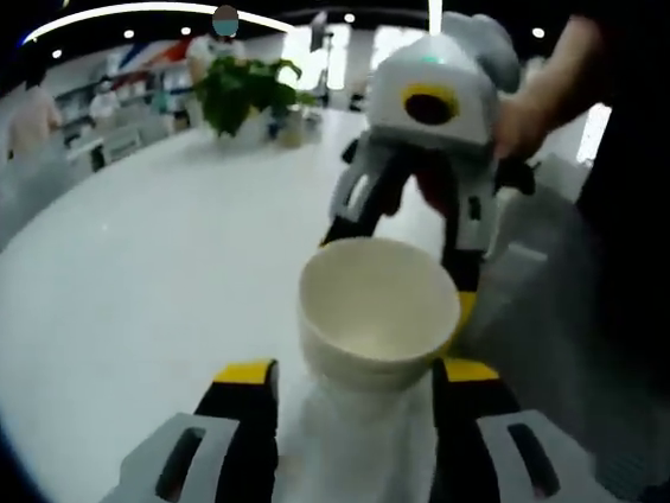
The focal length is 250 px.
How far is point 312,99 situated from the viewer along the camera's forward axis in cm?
70.8

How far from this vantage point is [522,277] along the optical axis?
0.209 meters

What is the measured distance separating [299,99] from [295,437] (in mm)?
751

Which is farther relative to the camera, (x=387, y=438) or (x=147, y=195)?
(x=147, y=195)

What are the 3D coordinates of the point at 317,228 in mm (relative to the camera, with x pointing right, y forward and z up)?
(-25, 353, 32)

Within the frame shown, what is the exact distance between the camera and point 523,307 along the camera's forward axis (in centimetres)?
19.3

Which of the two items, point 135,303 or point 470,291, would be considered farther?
point 135,303

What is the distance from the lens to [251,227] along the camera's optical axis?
34.5 cm

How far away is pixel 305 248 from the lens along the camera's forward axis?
0.314 metres

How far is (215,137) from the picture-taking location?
868mm

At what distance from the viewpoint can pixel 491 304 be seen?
22.9 centimetres

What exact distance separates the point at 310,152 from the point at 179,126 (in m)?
5.167

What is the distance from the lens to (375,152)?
15.4 centimetres

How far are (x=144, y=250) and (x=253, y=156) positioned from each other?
0.429 m

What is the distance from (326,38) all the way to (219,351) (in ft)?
7.020

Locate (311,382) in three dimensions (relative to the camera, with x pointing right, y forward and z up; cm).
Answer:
(-1.9, 17.8, -10.2)

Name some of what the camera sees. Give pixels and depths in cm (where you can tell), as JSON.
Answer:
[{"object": "round white table", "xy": [122, 294]}, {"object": "potted green plant", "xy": [241, 90], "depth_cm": 53.2}]
